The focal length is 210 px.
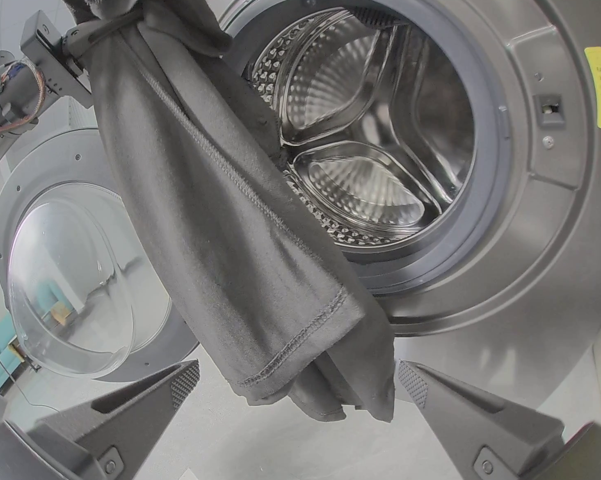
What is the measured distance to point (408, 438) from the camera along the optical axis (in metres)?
0.27

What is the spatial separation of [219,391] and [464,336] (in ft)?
2.04

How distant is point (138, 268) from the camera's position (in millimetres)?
273

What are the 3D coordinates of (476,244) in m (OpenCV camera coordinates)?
(0.143, 0.001, 0.143)

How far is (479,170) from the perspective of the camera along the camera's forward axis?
12.0 cm

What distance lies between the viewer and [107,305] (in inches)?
10.42

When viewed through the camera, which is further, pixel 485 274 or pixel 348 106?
pixel 348 106

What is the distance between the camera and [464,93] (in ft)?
0.93

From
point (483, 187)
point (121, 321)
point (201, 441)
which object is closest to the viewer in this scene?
point (483, 187)

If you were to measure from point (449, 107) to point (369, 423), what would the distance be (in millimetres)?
621

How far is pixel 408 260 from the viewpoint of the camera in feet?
0.70

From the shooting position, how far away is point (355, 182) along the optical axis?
49.5cm

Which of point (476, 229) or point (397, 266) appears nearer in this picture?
point (476, 229)

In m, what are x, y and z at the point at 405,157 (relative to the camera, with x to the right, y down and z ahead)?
(0.208, -0.166, 0.389)

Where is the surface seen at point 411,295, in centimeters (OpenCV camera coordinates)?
(11.7, 5.7, 20.5)

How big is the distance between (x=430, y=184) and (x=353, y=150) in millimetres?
179

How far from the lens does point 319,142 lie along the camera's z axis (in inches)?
19.01

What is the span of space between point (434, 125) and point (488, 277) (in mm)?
323

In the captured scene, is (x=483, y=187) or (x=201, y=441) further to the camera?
(x=201, y=441)

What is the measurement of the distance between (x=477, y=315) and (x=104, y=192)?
0.48 m

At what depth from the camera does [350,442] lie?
0.30 meters

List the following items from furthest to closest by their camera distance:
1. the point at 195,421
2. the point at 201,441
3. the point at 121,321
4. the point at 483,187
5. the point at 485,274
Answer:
the point at 195,421 → the point at 201,441 → the point at 121,321 → the point at 485,274 → the point at 483,187

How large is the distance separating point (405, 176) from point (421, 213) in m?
0.09
